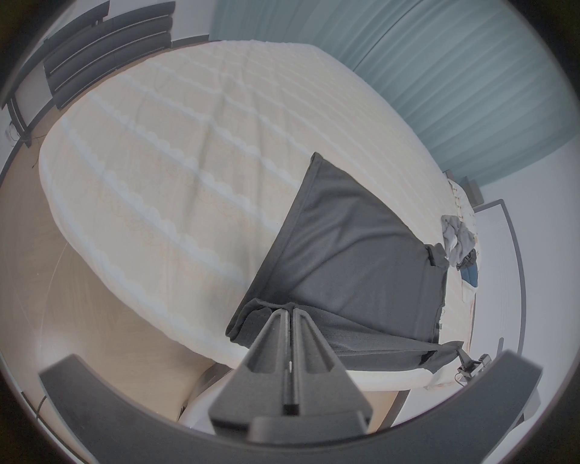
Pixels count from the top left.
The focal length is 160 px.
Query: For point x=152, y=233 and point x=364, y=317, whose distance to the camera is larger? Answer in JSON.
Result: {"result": "point x=364, y=317"}
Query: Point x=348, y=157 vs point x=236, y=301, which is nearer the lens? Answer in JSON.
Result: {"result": "point x=236, y=301"}
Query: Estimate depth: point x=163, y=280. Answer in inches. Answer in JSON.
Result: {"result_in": 5.1}
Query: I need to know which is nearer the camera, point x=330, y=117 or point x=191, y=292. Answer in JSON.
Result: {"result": "point x=191, y=292"}
